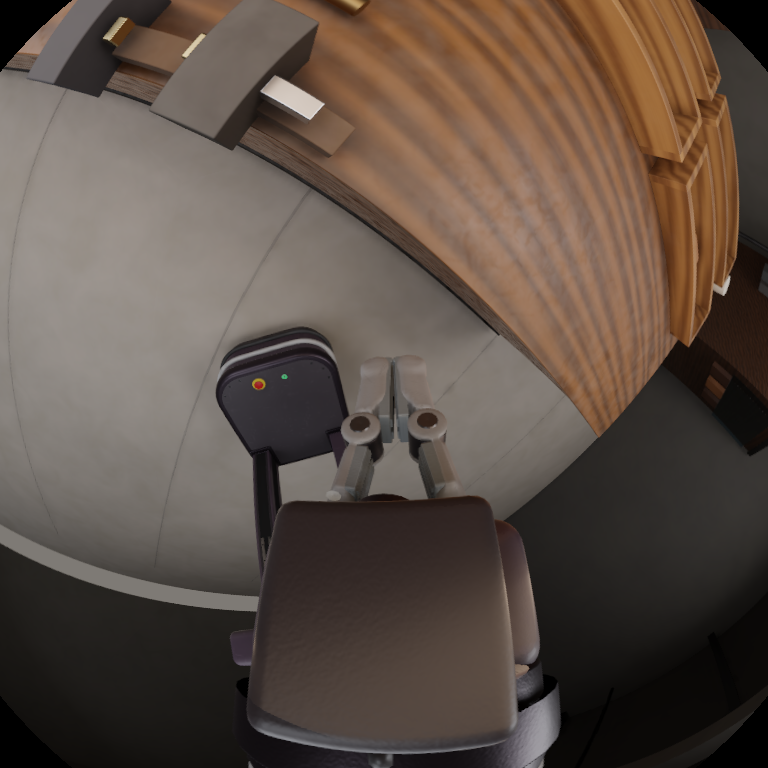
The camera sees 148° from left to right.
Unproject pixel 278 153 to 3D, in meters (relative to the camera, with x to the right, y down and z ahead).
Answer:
(-0.219, -0.479, 0.463)

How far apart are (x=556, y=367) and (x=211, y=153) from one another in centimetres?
120.3

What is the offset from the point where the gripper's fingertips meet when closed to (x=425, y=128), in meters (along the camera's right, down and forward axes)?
(0.039, -0.269, 0.110)

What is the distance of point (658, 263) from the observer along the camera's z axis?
46.1 cm

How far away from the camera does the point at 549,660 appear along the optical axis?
2.34m

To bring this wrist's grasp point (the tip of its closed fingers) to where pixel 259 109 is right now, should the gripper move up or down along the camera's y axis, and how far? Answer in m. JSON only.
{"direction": "up", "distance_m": 0.234}

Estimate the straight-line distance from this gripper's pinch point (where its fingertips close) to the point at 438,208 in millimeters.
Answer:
271

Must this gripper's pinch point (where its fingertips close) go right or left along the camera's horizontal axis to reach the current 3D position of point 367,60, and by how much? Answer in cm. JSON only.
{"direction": "left", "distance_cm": 2.0}

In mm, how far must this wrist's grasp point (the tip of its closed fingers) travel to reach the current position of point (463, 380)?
1652

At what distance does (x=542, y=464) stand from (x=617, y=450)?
4.103 feet

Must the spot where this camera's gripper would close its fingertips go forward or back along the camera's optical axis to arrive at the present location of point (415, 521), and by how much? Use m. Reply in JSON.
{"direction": "back", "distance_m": 0.084}

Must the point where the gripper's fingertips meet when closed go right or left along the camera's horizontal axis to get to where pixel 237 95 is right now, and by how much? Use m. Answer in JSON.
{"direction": "left", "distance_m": 0.104}

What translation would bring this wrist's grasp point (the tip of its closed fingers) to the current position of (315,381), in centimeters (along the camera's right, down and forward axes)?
(-25.3, -1.0, 94.2)

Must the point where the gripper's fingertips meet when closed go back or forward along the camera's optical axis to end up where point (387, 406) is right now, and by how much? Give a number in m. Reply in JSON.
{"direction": "back", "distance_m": 0.019}

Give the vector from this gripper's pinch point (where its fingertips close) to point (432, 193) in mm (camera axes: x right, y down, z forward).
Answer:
(49, -212, 160)

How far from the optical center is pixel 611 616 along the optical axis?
2114 millimetres

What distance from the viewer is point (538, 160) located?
0.28m

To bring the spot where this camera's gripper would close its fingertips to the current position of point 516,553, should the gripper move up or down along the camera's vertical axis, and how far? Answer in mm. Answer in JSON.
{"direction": "down", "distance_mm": 32}

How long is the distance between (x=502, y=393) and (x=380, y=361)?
196.5cm

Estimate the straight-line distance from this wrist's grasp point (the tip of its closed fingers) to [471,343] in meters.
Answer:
1.52
